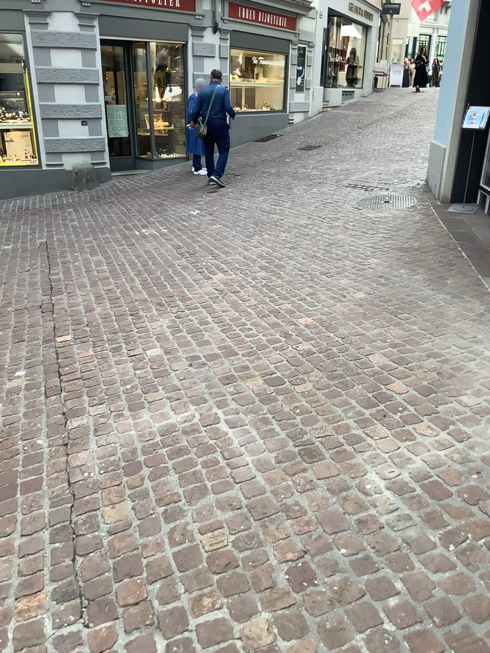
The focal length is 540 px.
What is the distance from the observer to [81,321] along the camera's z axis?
13.1 ft

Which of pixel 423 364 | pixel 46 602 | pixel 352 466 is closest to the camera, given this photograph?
pixel 46 602

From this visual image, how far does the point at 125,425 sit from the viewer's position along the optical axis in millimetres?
2641

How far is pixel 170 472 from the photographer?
228 cm

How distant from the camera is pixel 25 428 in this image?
8.87 ft

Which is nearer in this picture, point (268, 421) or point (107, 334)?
point (268, 421)

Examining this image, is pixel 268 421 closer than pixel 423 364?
Yes

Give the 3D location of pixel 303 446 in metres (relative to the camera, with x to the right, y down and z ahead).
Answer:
(0.26, 0.56, 2.38)

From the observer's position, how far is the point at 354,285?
423 cm

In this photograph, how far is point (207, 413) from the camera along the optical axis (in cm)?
269

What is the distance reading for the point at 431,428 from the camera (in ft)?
7.98

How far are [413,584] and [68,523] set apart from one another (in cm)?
125

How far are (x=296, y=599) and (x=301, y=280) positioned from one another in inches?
119

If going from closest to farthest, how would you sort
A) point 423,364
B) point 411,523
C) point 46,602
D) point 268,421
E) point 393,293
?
point 46,602 → point 411,523 → point 268,421 → point 423,364 → point 393,293

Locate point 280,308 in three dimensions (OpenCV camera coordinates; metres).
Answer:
(0.26, -0.08, 3.90)

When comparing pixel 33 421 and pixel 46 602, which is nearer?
pixel 46 602

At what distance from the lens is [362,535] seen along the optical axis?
188 centimetres

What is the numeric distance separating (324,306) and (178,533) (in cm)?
227

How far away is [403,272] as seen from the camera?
14.5 ft

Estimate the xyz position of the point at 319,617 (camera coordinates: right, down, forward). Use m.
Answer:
(0.22, 0.88, 1.60)

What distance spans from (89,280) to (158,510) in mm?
3190

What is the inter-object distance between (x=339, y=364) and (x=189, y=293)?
169 cm

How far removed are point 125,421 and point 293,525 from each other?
1.09 metres
